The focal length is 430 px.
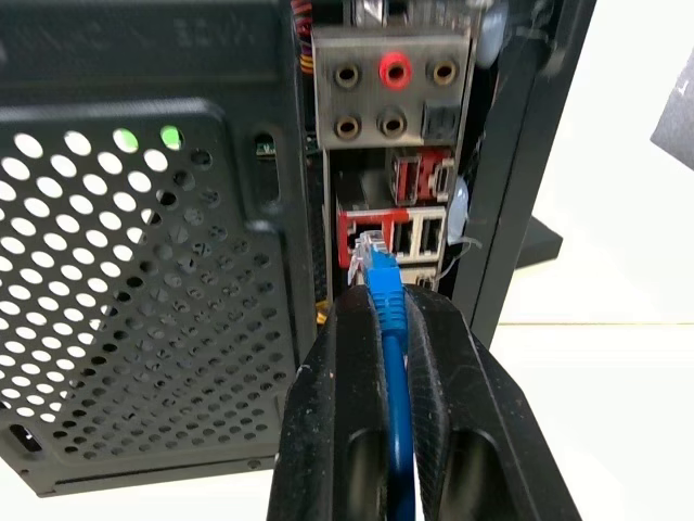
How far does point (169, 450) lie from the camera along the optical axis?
0.584 ft

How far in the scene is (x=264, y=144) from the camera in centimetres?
10.8

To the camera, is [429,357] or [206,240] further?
[206,240]

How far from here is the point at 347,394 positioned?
0.201ft

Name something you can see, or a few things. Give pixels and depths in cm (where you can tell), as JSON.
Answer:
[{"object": "blue ethernet cable", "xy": [387, 300]}, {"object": "port", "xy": [362, 229], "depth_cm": 12.9}]

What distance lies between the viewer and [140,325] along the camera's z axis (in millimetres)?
134

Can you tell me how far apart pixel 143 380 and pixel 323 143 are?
104 mm

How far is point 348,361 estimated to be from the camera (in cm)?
6.6

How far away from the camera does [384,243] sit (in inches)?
4.86

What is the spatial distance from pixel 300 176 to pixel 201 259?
0.04 m

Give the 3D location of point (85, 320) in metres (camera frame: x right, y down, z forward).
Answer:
(-0.078, 0.019, 0.130)

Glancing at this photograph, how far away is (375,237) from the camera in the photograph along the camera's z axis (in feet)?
0.41

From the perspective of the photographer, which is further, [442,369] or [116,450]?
[116,450]

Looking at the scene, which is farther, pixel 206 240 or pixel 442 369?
pixel 206 240

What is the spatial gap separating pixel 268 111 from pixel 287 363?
3.51 inches

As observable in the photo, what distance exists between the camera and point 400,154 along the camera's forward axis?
12.2 cm

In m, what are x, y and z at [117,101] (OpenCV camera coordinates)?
(-0.049, -0.035, 0.093)

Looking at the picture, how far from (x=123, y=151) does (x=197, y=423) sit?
114mm
